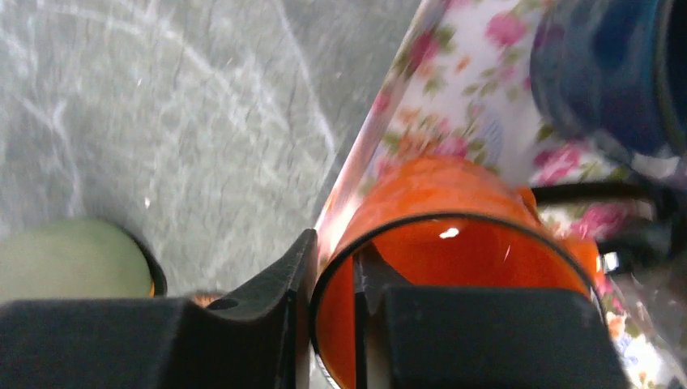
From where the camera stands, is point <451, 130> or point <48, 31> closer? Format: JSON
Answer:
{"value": "point <451, 130>"}
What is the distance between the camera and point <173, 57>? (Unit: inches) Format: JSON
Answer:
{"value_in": 7.6}
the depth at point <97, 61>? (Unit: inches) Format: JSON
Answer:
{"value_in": 8.0}
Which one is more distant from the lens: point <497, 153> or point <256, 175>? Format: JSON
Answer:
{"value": "point <256, 175>"}
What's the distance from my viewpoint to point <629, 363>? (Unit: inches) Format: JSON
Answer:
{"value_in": 7.5}
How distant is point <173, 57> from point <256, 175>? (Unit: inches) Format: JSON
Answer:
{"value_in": 3.1}
